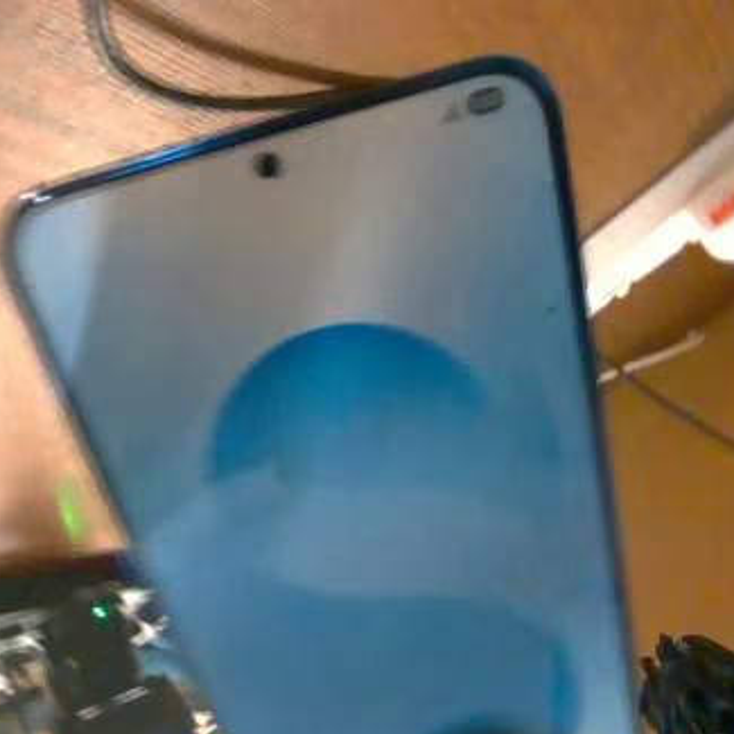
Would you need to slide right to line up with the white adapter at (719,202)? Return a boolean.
True
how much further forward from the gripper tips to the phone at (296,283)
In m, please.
Something like 0.02 meters.
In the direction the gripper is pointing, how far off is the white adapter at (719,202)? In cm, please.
Around 34 centimeters to go.
